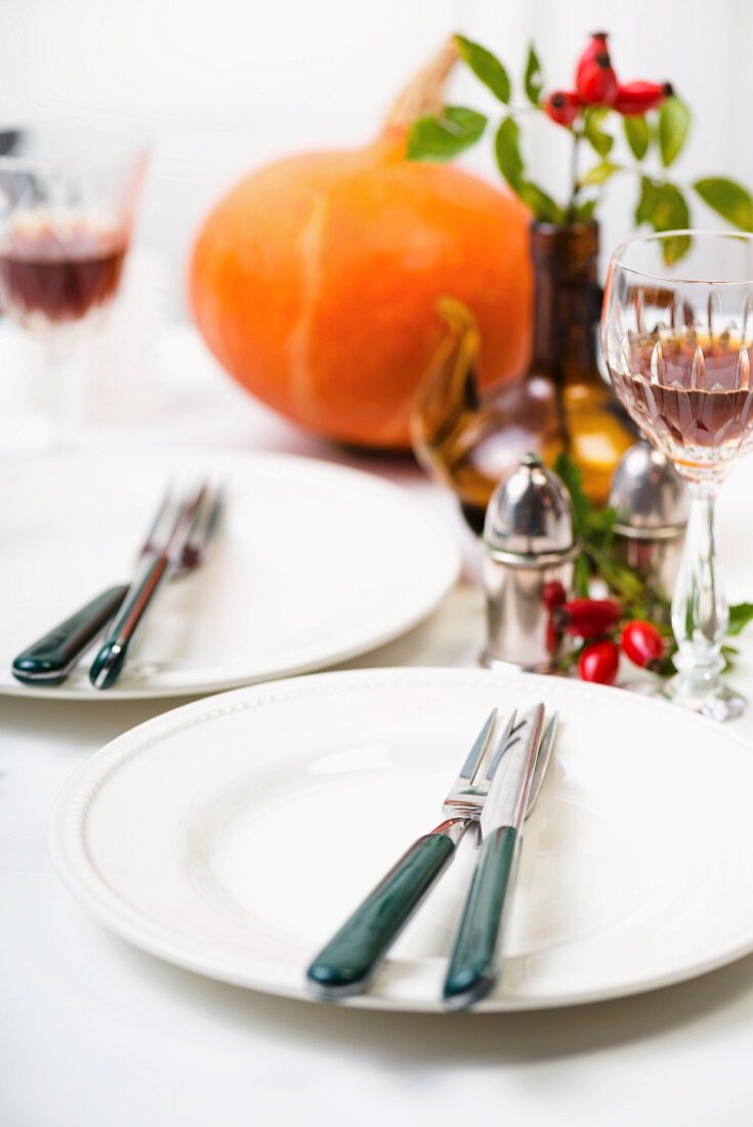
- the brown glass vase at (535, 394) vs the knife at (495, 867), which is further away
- The brown glass vase, it's more distant.
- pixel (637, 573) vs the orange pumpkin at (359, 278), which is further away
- The orange pumpkin at (359, 278), it's more distant.
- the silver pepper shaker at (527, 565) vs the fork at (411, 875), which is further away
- The silver pepper shaker, it's more distant.
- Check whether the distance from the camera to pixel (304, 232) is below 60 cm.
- no
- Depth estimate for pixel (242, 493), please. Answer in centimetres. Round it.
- 127 cm from the camera.
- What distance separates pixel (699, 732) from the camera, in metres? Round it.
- Close to 0.90 m.
